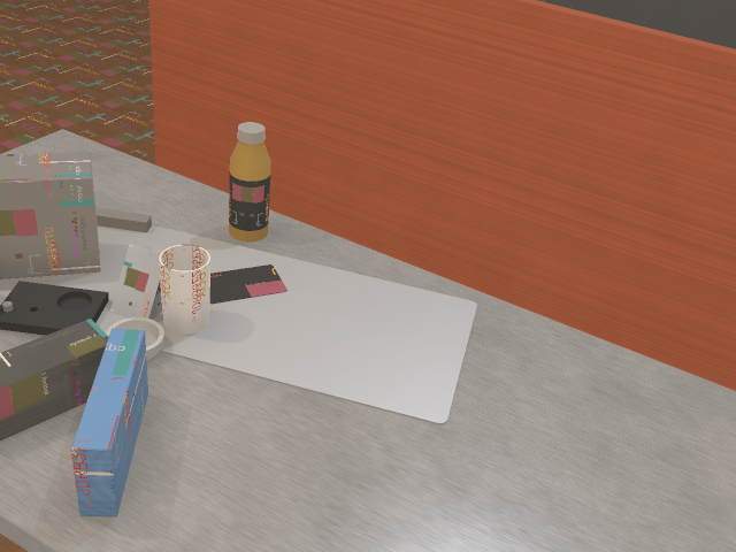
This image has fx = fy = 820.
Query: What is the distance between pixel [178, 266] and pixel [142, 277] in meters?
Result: 0.039
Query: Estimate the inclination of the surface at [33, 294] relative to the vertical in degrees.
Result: 90
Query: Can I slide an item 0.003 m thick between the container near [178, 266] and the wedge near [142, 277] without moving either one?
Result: Yes
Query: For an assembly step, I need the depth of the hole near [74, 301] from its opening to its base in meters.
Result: 0.007
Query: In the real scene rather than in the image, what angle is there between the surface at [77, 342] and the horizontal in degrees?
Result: 0
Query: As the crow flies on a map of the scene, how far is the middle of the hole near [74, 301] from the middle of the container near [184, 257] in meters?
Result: 0.111
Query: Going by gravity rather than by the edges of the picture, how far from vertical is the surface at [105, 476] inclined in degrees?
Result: 0
